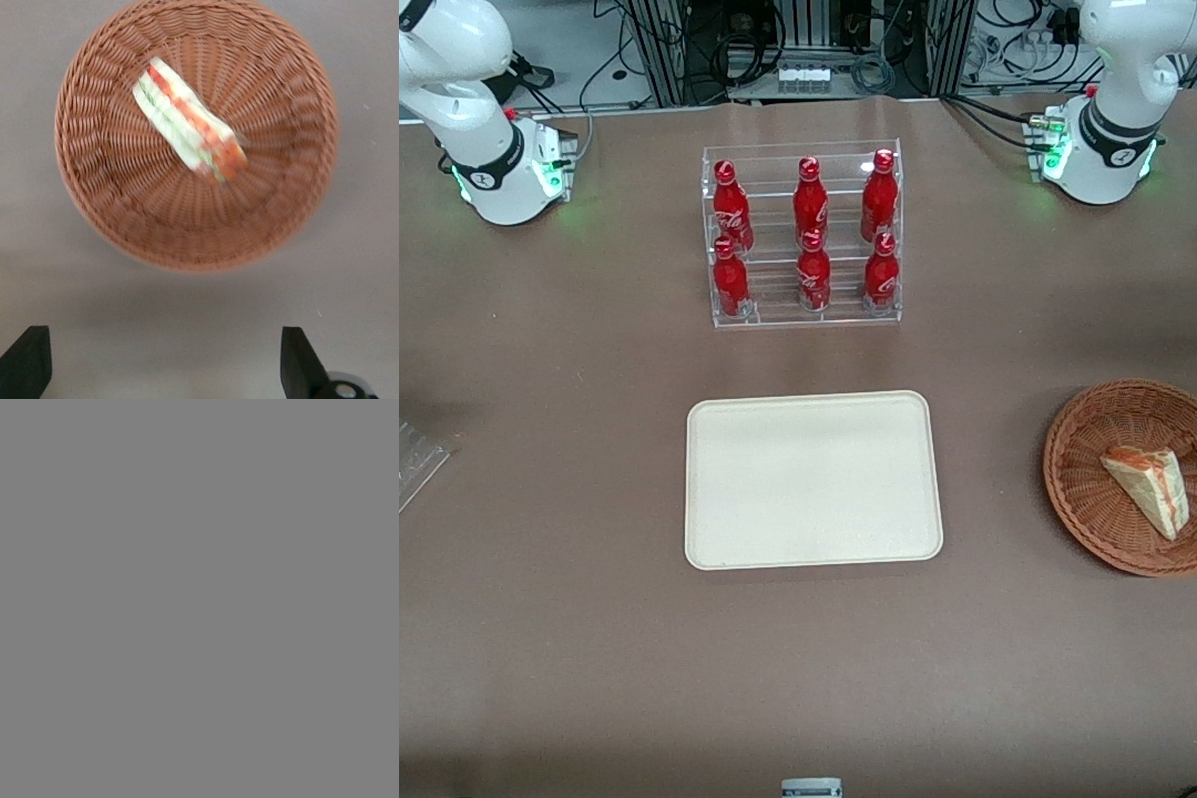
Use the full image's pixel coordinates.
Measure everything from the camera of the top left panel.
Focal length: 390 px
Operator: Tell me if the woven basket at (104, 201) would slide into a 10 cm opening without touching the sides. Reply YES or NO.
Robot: NO
